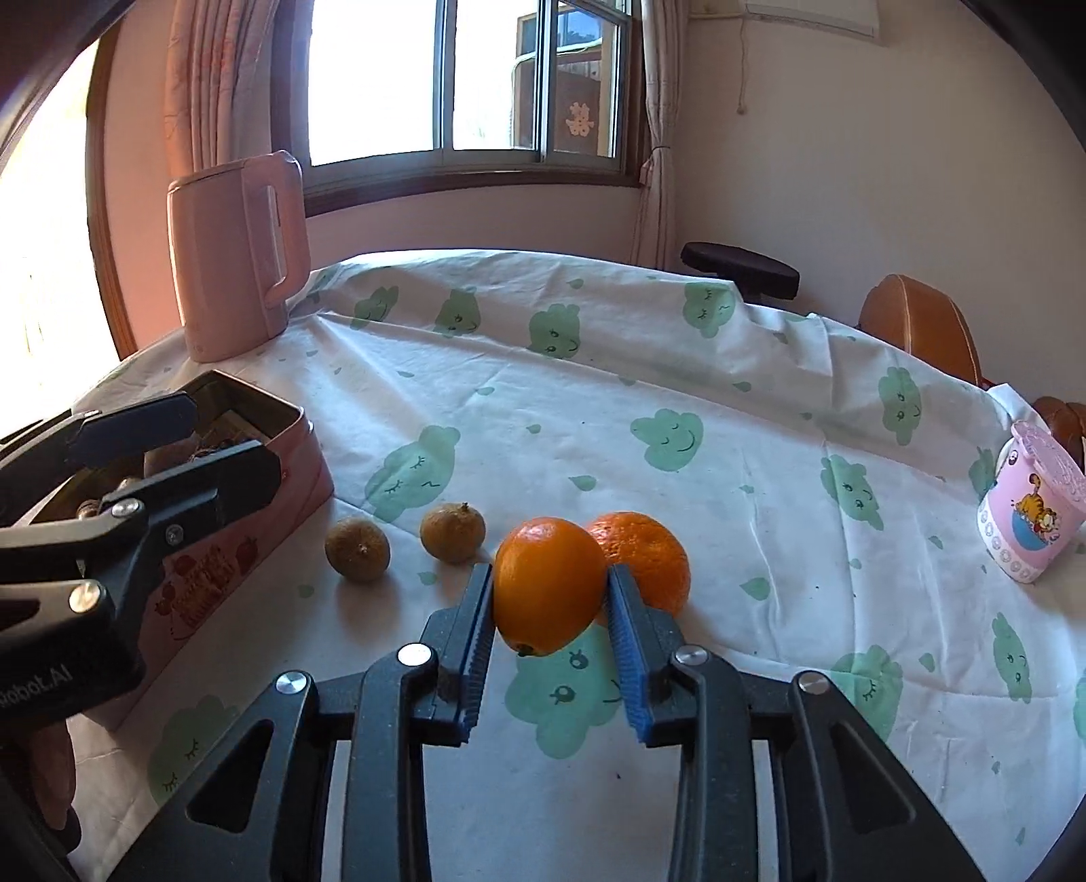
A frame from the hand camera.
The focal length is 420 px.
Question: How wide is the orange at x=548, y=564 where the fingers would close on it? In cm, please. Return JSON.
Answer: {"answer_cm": 3.0}

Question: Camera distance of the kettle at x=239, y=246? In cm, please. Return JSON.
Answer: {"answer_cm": 28.5}

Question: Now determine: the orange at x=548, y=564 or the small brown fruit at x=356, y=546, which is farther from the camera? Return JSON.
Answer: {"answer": "small brown fruit"}

